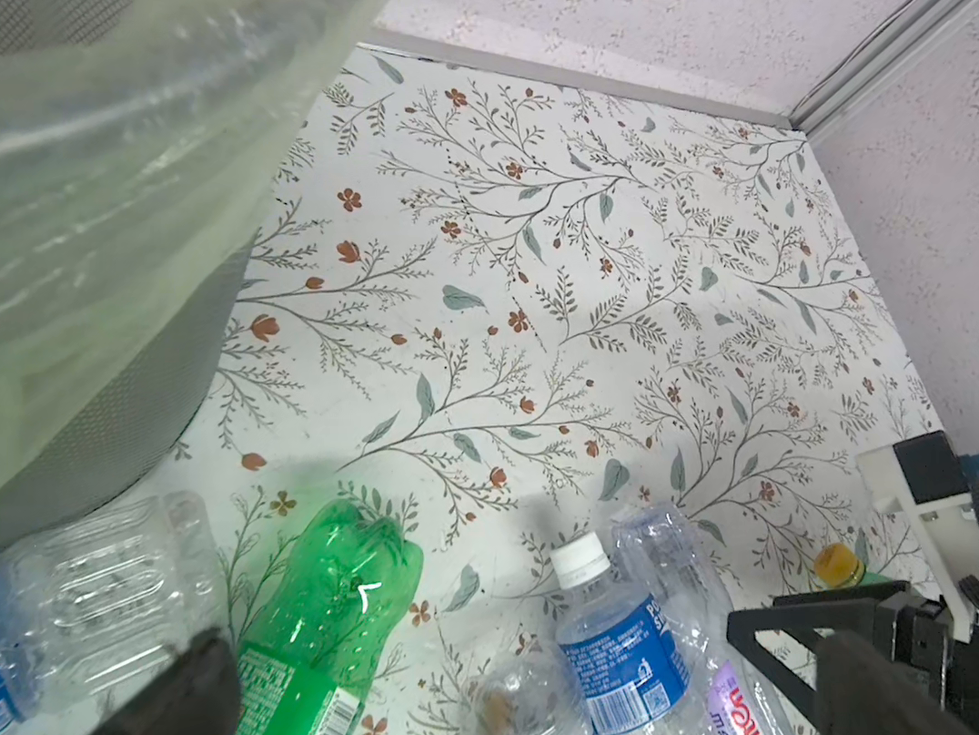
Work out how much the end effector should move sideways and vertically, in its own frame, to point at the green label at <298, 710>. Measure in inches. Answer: 3.8 left, then 5.9 down
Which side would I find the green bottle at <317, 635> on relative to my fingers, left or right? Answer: left
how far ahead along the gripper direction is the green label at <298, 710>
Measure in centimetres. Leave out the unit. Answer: 8.9
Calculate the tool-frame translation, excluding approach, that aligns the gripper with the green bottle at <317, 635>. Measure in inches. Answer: 3.8 left, then 5.5 down
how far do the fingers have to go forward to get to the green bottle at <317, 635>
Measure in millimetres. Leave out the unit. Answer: 112
